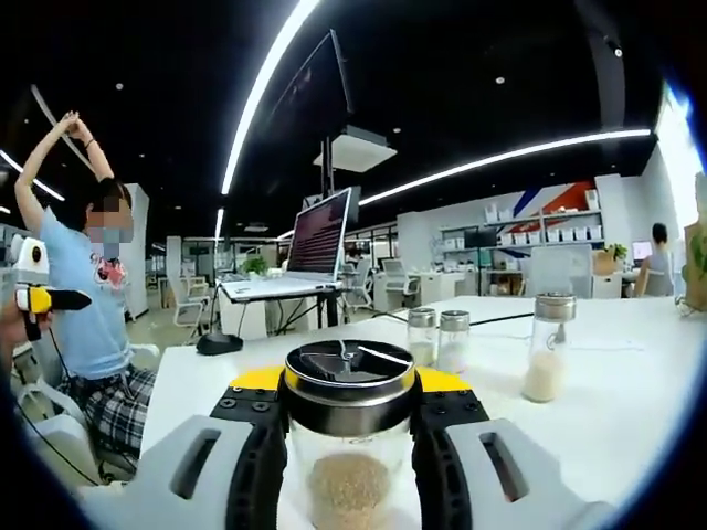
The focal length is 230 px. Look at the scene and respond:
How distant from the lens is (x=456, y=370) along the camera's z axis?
0.948 feet

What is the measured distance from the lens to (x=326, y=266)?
1.919ft

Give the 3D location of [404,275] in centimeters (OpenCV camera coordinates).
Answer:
(88.3, 19.1, 378.3)

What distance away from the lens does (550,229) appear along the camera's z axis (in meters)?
3.308

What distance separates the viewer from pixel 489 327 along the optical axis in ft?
1.626

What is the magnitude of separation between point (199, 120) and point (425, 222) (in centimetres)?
507.9

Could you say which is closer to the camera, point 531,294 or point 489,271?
point 531,294

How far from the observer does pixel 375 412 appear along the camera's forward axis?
6.9 centimetres

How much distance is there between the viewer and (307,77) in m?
0.537

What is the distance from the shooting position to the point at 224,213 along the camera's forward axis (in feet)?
16.338

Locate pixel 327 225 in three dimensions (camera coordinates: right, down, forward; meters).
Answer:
(-0.065, -0.105, 0.630)

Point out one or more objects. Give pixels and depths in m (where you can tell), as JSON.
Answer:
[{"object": "white table", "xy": [619, 409]}, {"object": "seasoning bottle", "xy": [349, 442], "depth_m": 0.069}]

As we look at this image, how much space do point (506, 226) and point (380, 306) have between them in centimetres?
328.0

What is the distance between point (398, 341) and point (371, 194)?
4.606 m

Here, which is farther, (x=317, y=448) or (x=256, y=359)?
(x=256, y=359)

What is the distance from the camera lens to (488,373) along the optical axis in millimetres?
268

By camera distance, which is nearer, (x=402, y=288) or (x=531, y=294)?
(x=531, y=294)

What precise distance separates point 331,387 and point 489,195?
579.4 cm
